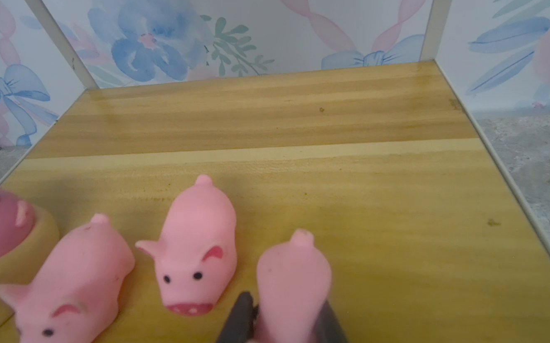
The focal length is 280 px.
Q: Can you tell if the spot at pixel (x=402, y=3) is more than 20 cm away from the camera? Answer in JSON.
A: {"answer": true}
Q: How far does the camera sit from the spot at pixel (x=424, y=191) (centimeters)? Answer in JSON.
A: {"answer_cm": 13.4}
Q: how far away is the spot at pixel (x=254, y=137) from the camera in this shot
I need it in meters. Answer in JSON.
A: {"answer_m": 0.176}
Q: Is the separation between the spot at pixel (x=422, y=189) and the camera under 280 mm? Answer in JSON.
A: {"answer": true}
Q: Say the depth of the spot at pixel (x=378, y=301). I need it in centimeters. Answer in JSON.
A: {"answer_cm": 10.9}
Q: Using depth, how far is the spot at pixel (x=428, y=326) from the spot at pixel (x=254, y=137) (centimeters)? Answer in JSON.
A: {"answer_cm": 12.4}
